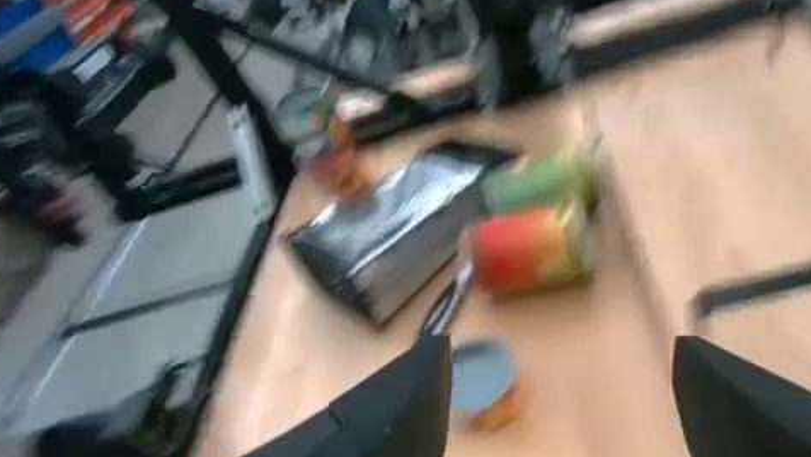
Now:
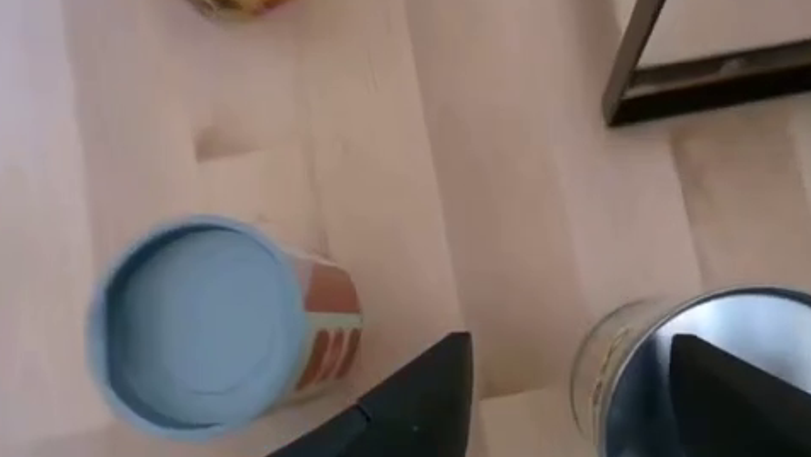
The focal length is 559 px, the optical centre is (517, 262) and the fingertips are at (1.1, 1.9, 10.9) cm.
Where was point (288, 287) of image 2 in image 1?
out of view
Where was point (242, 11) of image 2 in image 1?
[487, 429]
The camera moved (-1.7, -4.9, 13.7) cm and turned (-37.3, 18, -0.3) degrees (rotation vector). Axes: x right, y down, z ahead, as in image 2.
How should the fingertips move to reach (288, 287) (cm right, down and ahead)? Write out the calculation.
Same point in image 1: out of view, so can't triangulate
Depth ≈ 16.1 cm
Right of the camera = (x - centre x) * depth / focal length = (288 - 517) * 16.1 / 559 = -6.6 cm
Down from the camera = (y - centre y) * depth / focal length = (287 - 262) * 16.1 / 559 = 0.7 cm
Offset = (right, down, depth) - fingertips = (-6.6, 0.7, 16.1) - (1.1, 1.9, 10.9) = (-7.7, -1.2, 5.2) cm
Between the fingers? no
